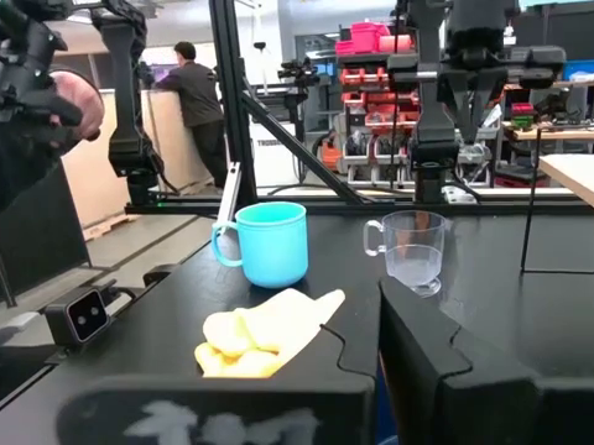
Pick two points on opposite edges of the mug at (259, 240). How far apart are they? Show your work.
Physical size ≈ 10.6 cm
Edge pixels: (259, 204), (259, 284)
Size in pixels = 284 - 204 = 80 px
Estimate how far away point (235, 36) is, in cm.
73.8
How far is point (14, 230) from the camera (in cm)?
240.8
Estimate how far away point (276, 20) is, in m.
3.816
